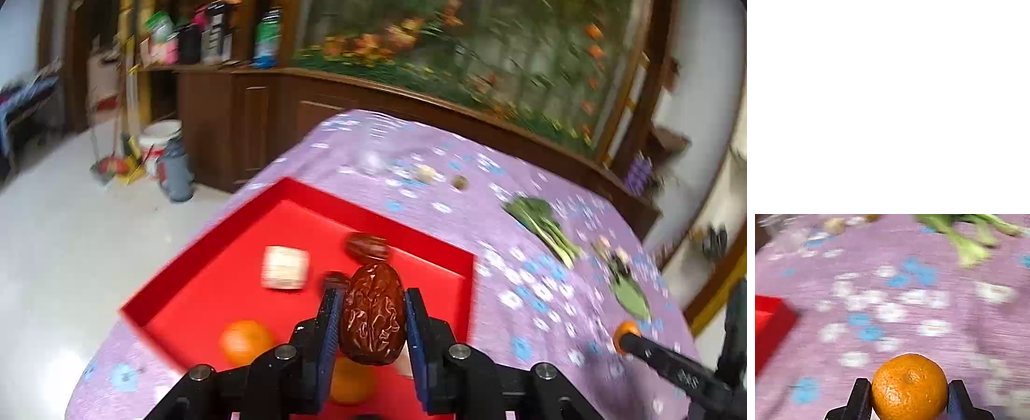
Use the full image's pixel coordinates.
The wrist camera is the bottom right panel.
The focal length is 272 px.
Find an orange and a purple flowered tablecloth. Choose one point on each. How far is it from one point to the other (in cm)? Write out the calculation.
Orange: at (909, 392), depth ≈ 10.8 cm
Purple flowered tablecloth: at (999, 329), depth ≈ 19.2 cm
Difference in the image plane ≈ 7.0 cm
Depth difference = 19.2 − 10.8 = 8.4 cm
Total distance = √(difference in the image plane² + depth difference²) = √(7.0² + 8.4²) = 10.9 cm
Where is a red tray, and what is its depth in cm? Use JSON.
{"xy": [769, 316], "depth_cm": 25.6}
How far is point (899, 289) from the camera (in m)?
0.269
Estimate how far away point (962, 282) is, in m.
0.213
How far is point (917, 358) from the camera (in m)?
0.122
